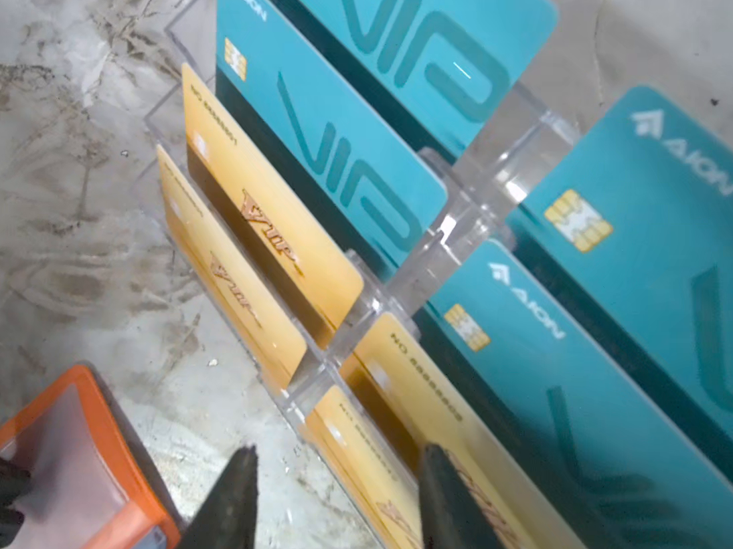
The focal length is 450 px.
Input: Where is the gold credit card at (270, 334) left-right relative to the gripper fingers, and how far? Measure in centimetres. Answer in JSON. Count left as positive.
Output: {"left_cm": 2.3}
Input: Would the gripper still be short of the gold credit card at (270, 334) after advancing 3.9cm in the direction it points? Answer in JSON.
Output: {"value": true}
